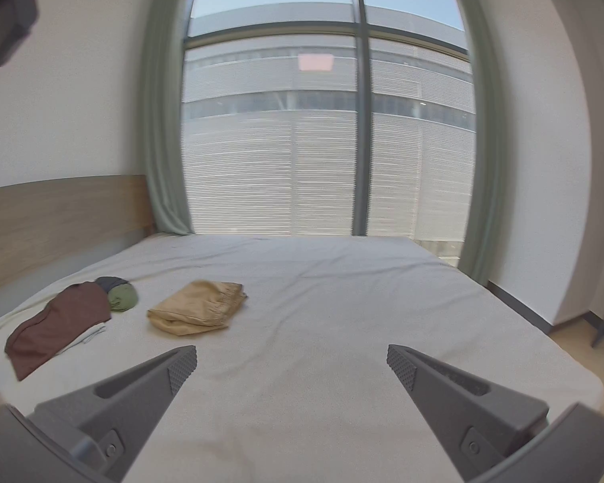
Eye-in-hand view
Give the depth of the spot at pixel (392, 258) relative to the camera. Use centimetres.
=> approximately 103.9cm
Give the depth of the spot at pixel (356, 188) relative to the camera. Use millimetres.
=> approximately 1495mm
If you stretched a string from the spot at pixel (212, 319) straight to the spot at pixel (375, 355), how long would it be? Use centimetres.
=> approximately 40.8cm
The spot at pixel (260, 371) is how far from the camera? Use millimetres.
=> approximately 379mm
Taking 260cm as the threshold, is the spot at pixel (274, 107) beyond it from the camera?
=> no
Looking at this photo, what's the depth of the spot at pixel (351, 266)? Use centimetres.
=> approximately 93.9cm
